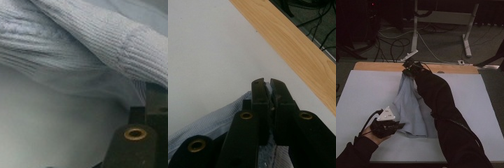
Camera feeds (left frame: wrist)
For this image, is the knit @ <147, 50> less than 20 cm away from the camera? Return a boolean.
True
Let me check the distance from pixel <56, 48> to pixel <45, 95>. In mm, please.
90 mm
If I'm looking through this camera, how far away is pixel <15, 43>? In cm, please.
12.8 cm
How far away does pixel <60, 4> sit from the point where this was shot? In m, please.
0.113 m
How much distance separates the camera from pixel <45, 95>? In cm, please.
21.8 cm
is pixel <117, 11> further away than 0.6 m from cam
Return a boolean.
False
